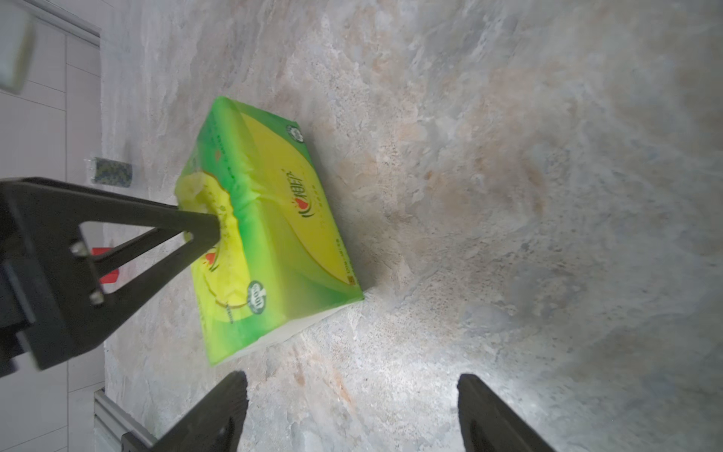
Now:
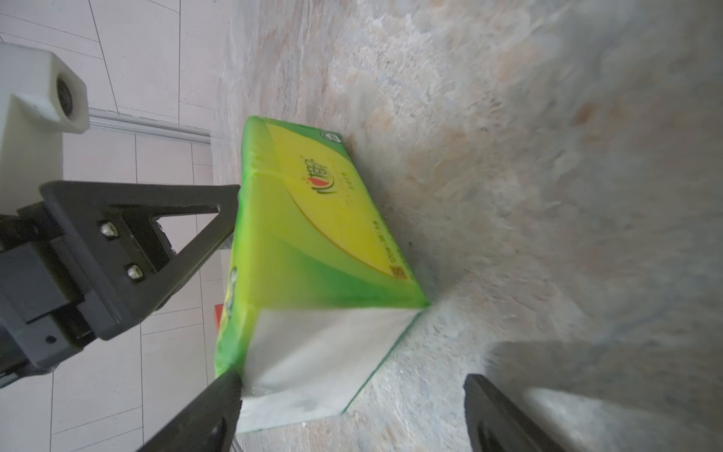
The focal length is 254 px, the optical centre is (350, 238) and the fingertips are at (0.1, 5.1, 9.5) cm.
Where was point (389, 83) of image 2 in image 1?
[335, 103]
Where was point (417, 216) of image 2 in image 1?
[339, 204]
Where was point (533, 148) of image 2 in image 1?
[406, 184]
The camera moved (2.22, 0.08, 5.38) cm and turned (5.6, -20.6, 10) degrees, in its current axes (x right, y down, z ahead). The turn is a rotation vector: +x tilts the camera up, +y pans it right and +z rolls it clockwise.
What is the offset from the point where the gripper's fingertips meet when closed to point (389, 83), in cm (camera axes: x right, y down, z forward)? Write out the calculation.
Match in image 1: (335, 103)
Lens distortion: small
With the camera's turn undone = (335, 103) rotated by (-5.6, 20.6, -10) degrees = (405, 127)
Disparity in y = 127 - 83 = 44 px
Pixels from centre = 127 - 238 = -111 px
Depth = (focal length * move down - pixels from centre * move ahead) / disparity = (254 * 0.08 - (-111) * 5.38) / 44 = (20.32 - (-597.18)) / 44 = 617.5 / 44 = 14.0 cm
Right of the camera ≈ 2.2 cm
Down from the camera ≈ -8.0 cm
Offset = (right, down, depth) - fingertips = (2.2, -8.0, 14.0) - (0.1, 5.1, 9.5) = (2.1, -13.1, 4.5) cm
If I closed now, would that point be between the fingertips? no
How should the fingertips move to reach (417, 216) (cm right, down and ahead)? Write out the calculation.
Match in image 1: (339, 204)
Lens distortion: small
With the camera's turn undone = (339, 204) rotated by (-5.6, 20.6, -10) degrees = (428, 222)
Disparity in x = 428 - 417 = 11 px
Pixels from centre = 428 - 350 = 78 px
Depth = (focal length * move right - pixels from centre * move ahead) / disparity = (254 * 2.22 - 78 * 5.38) / 11 = (563.88 - 419.64) / 11 = 144.24 / 11 = 13.1 cm
Right of the camera = (x - centre x) * depth / focal length = (417 - 350) * 13.1 / 254 = 3.5 cm
Down from the camera = (y - centre y) * depth / focal length = (216 - 238) * 13.1 / 254 = -1.1 cm
Offset = (right, down, depth) - fingertips = (3.5, -1.1, 13.1) - (0.1, 5.1, 9.5) = (3.4, -6.2, 3.6) cm
If I closed now, would that point be between the fingertips? no
